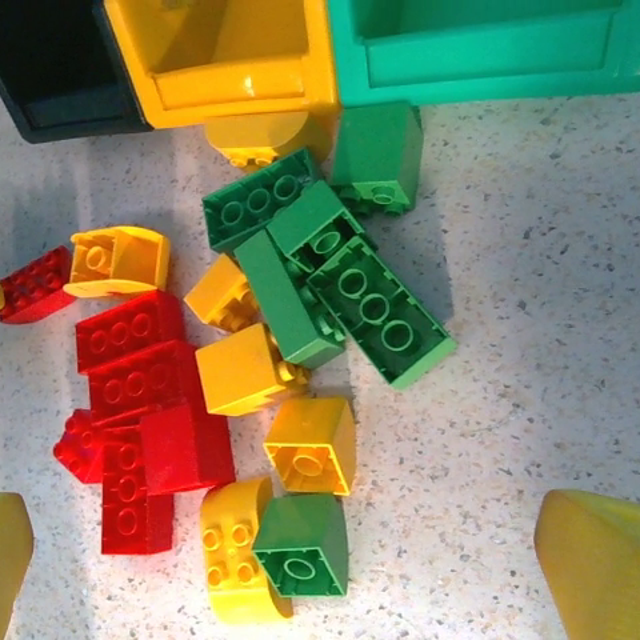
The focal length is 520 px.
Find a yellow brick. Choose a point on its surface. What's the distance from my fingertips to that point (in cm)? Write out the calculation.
Where the fingertips would meet: at (281, 519), depth ≈ 9.3 cm
Yellow brick: at (312, 444), depth ≈ 21.4 cm
Forward = object depth - fingertip depth = 21.4 - 9.3 = 12.1 cm
Right of the fingertips ≈ 1.4 cm
Down from the fingertips ≈ 1.4 cm
Straight-line distance = √(forward² + right² + down²) = √(12.1² + 1.4² + 1.4²) = 12.3 cm
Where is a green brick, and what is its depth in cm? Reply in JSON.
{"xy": [306, 544], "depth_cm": 20.8}
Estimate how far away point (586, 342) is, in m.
0.20
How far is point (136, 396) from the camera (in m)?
0.28
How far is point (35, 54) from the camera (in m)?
0.35
